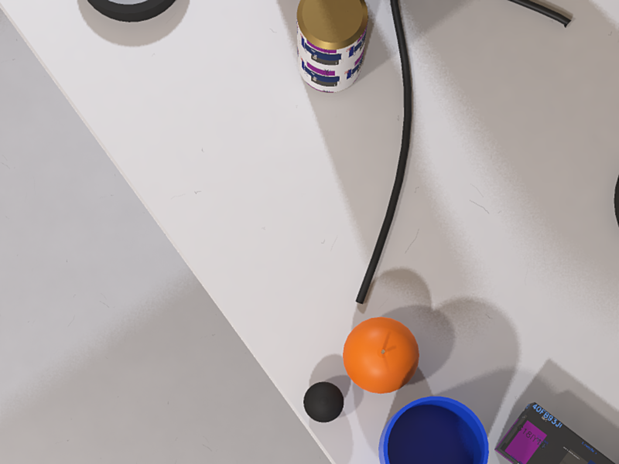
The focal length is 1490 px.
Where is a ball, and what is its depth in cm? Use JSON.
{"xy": [323, 402], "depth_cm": 116.1}
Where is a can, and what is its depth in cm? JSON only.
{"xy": [331, 42], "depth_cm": 110.2}
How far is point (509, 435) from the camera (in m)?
1.153
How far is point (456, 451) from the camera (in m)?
1.183
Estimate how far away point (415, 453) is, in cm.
118.2
